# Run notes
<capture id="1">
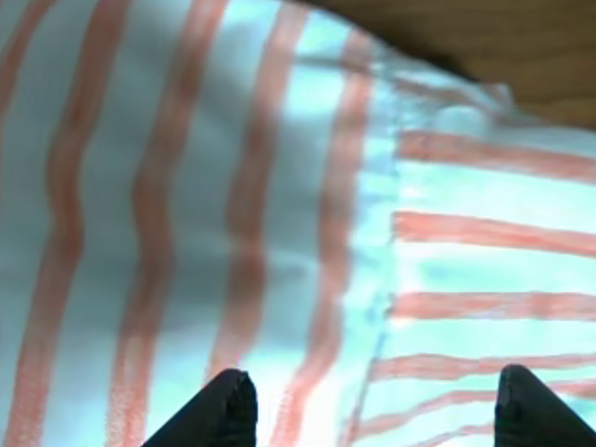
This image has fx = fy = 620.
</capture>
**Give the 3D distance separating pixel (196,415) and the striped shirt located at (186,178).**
around 5.2in

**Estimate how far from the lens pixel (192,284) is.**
around 7.9in

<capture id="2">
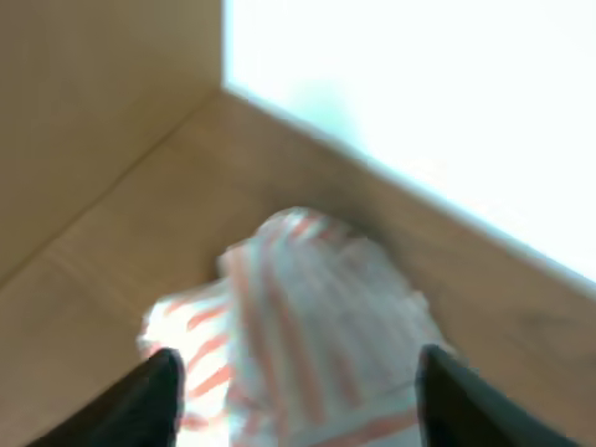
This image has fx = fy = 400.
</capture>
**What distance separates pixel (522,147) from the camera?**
around 17.8in

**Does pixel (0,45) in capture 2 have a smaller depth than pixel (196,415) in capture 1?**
no

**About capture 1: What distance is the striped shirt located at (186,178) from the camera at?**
around 8.0in

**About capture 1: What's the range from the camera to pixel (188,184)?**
around 8.0in

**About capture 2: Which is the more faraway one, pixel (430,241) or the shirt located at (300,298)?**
pixel (430,241)

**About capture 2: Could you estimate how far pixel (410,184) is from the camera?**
around 21.8in

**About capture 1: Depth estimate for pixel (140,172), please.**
around 7.9in

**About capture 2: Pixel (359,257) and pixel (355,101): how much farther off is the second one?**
around 3.8in

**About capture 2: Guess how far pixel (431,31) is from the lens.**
around 16.3in

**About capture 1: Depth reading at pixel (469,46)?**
around 12.9in

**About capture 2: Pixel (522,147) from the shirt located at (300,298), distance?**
around 11.8in

